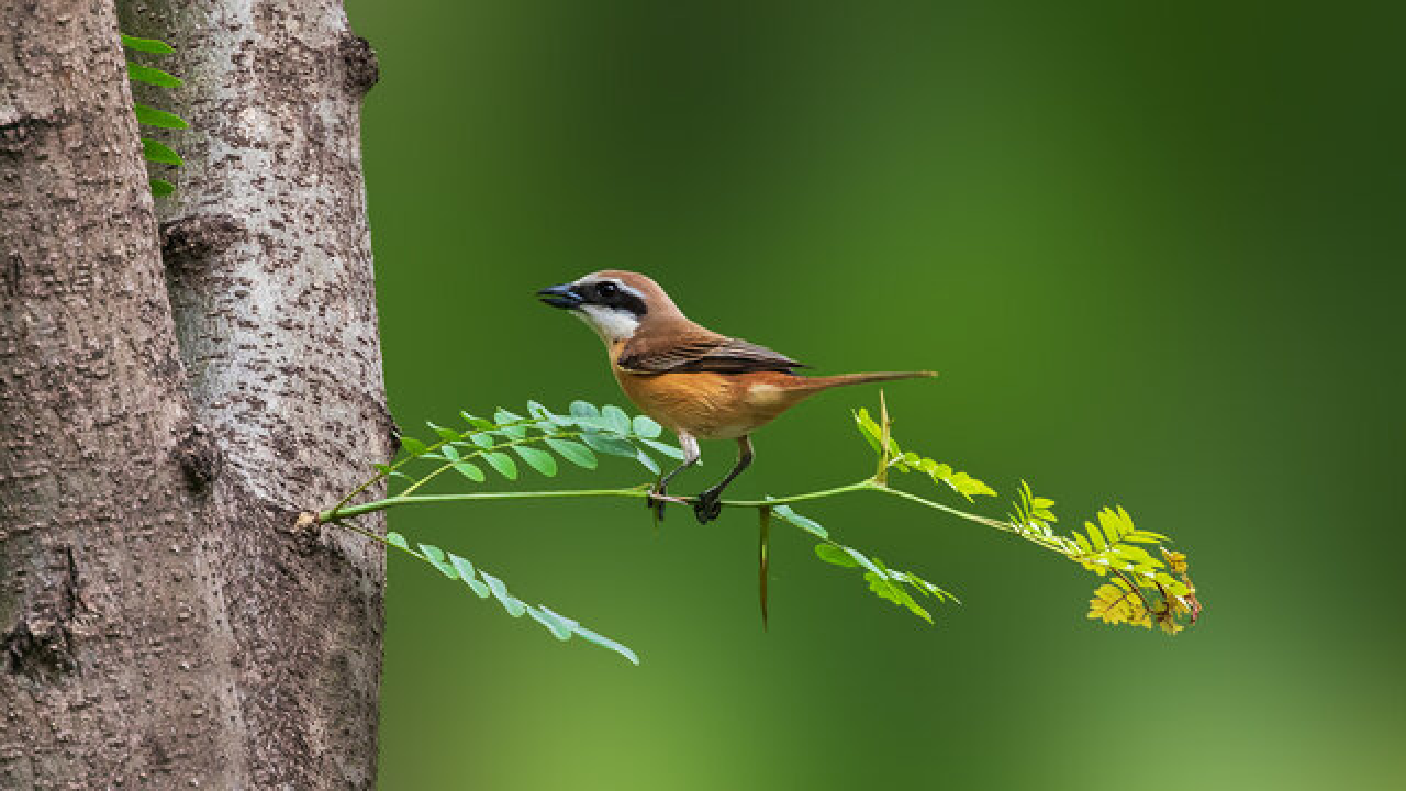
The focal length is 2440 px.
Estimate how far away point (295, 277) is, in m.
1.10
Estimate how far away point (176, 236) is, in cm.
110.0
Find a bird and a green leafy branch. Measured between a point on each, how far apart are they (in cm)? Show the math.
Bird: pixel (693, 372), depth: about 118.4 cm
Green leafy branch: pixel (640, 436), depth: about 107.8 cm
Gap in the image plane: about 3.7 cm
Depth gap = 118.4 - 107.8 = 10.6 cm
Distance = sqrt(gap in the image plane^2 + depth gap^2) = sqrt(3.7^2 + 10.6^2) = 11.2 cm
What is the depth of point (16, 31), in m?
0.91
